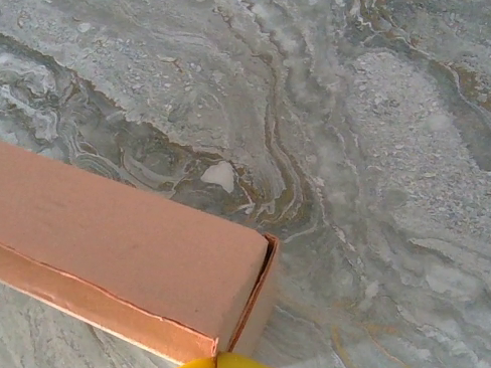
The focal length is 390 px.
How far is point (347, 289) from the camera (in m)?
0.20
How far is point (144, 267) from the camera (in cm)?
9.6
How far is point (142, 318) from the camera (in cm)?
9.0
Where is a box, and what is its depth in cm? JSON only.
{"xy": [163, 273], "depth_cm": 9.5}
